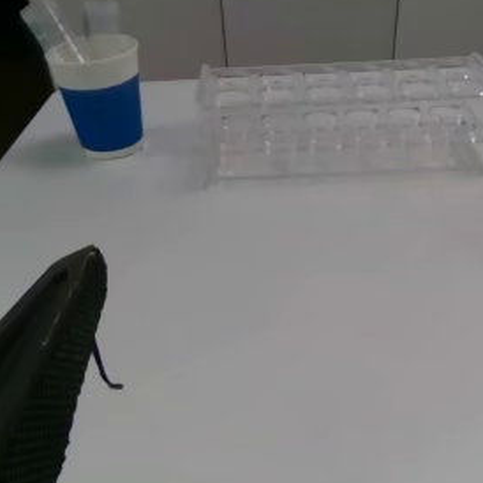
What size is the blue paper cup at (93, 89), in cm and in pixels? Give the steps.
Physical size ≈ 10.5 cm
Edges: (90, 35), (98, 156)
Apparent size = √((98 − 90)² + (156 − 35)²) = 121 px
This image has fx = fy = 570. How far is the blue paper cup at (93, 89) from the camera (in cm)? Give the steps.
Distance from the camera = focal length × physical size ÷ apparent size = 570 × 10.5 ÷ 121 = 49.5 cm
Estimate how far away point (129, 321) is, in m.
0.359
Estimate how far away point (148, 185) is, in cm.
48.2
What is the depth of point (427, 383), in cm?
31.1
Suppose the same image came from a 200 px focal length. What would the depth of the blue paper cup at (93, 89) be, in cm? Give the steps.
Distance from the camera = focal length × physical size ÷ apparent size = 200 × 10.5 ÷ 121 = 17.4 cm
